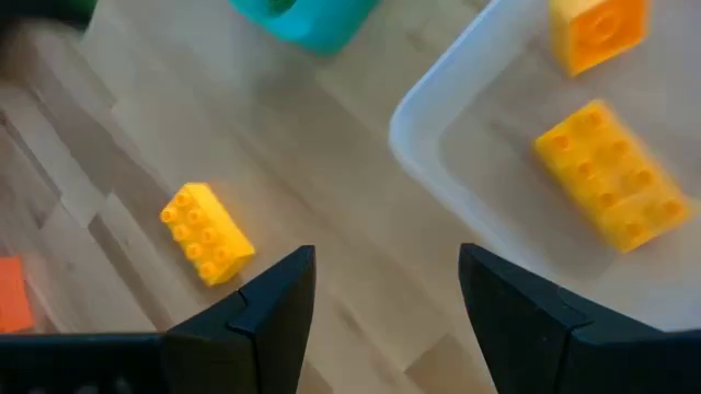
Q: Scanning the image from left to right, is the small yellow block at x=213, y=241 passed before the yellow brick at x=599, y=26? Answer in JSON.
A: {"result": "yes"}
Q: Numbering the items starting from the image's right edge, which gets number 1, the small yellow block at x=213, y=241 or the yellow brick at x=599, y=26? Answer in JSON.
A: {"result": "the yellow brick"}
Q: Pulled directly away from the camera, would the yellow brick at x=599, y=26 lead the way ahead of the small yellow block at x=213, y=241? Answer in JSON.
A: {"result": "no"}
